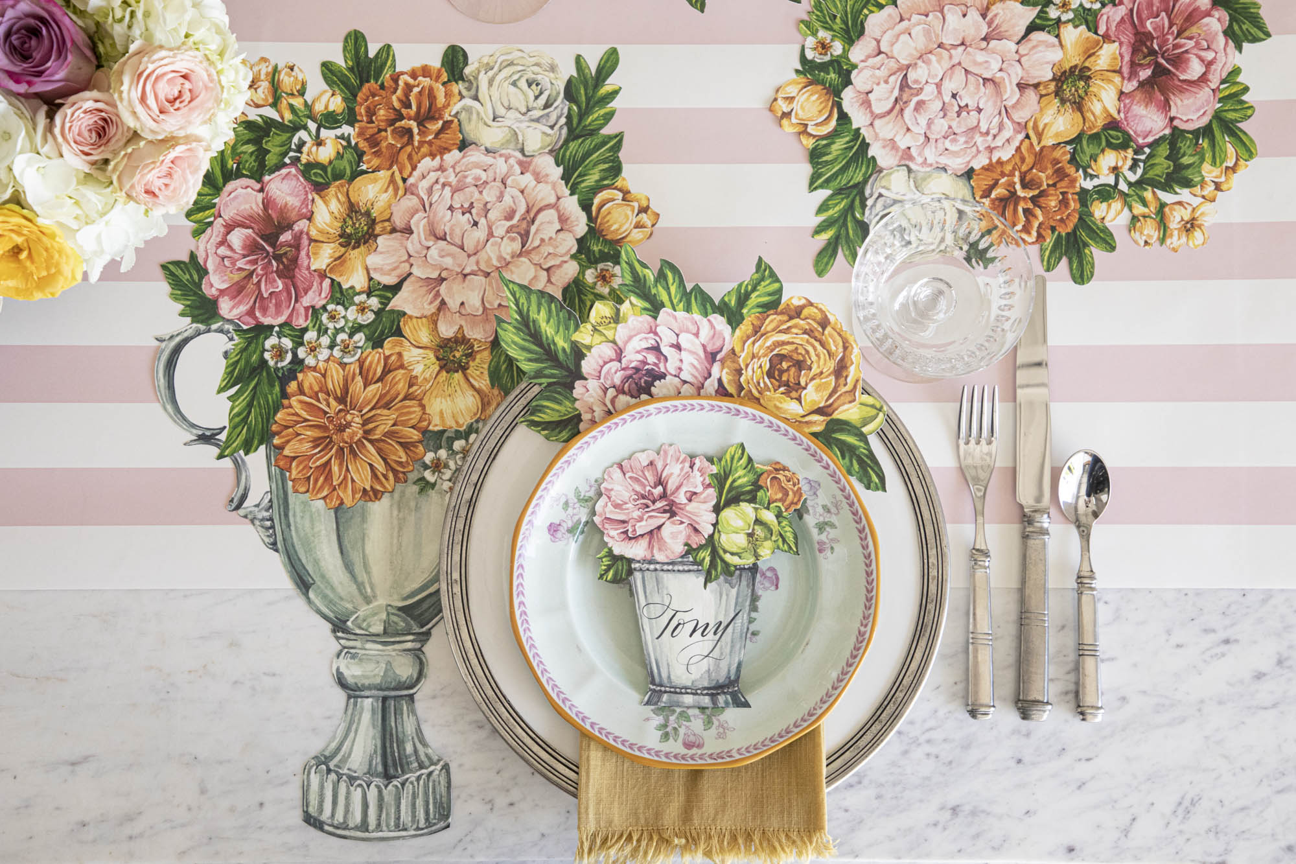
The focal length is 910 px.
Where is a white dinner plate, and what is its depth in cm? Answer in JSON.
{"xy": [680, 620], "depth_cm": 53.3}
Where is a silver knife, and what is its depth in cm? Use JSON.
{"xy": [1033, 506], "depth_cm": 55.8}
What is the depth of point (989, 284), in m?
0.56
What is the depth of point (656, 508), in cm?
53.5
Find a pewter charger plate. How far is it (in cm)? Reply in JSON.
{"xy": [526, 699], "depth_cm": 54.4}
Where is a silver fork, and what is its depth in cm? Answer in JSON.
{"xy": [980, 554], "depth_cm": 55.5}
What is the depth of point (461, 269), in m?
0.57
